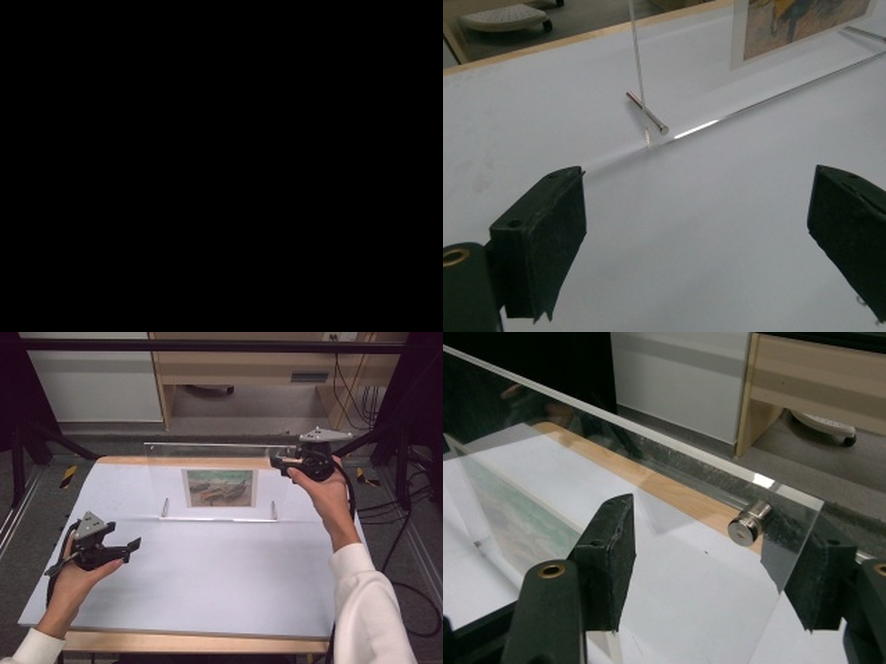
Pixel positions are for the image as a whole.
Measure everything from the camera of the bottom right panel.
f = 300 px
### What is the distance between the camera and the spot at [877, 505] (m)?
The spot at [877, 505] sits 1.25 m from the camera.

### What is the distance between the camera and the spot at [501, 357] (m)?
The spot at [501, 357] sits 1.07 m from the camera.

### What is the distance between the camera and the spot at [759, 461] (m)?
The spot at [759, 461] sits 1.51 m from the camera.

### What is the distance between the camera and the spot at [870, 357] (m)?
The spot at [870, 357] sits 0.98 m from the camera.

